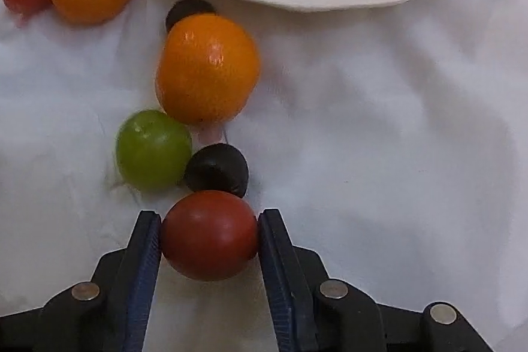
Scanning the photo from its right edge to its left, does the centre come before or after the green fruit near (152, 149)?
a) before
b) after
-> a
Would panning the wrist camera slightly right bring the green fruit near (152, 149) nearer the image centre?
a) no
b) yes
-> a
